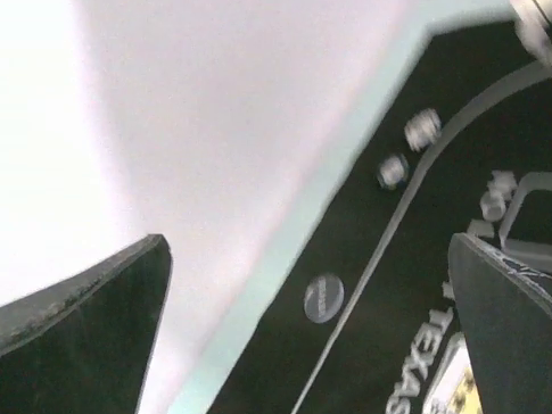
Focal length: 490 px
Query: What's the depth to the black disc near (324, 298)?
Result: 0.529 m.
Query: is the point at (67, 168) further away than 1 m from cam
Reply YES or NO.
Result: NO.
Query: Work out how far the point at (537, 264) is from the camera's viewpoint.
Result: 0.379 m.
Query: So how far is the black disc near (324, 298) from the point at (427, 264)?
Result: 0.123 m.
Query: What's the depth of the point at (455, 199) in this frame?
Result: 0.478 m.
